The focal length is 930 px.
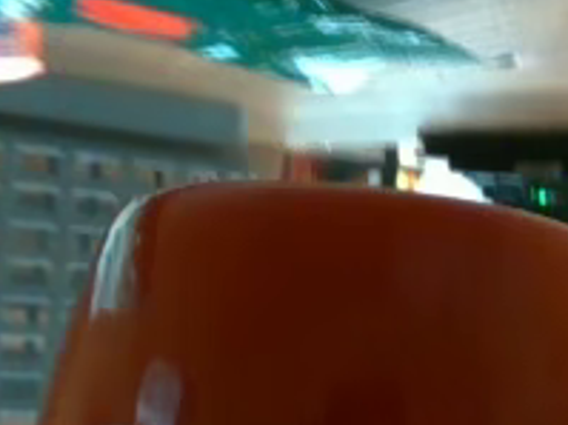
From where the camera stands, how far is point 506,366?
0.253 feet

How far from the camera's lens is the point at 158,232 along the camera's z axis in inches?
3.22

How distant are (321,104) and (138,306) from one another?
18.33 inches

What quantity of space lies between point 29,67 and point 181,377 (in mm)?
267

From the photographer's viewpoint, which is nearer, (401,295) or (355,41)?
(401,295)

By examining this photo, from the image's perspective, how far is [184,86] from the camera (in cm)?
56.4

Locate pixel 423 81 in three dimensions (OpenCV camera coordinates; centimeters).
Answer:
(6.0, -5.5, 39.1)

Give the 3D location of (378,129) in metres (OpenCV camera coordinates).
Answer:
(0.065, -0.056, 0.626)

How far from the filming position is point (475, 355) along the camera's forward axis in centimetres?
7.7

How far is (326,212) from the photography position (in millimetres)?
80

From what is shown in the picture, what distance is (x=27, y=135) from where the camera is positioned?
22.22 inches

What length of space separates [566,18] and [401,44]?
1.98 inches

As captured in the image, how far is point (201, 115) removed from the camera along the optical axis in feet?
2.01

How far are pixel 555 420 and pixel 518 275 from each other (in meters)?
0.01

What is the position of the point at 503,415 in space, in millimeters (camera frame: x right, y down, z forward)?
(18, 17, 76)

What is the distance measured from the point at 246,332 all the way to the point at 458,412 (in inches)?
0.73

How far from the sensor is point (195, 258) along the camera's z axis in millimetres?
80

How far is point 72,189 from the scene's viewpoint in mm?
574

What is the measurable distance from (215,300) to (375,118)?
0.50m
